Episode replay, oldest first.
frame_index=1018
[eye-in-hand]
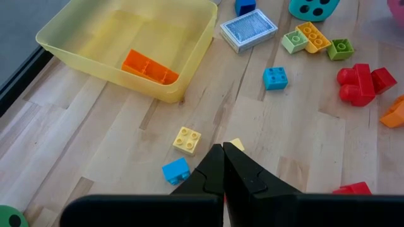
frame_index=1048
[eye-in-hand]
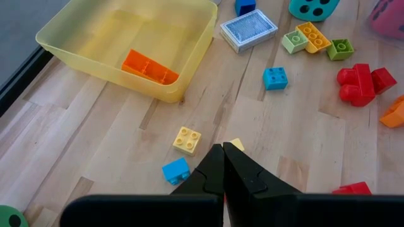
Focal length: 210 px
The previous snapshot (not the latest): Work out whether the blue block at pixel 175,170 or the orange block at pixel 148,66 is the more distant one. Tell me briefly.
The orange block is the more distant one.
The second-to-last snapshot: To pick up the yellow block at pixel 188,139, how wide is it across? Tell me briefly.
About 3.1 cm, judging by the image.
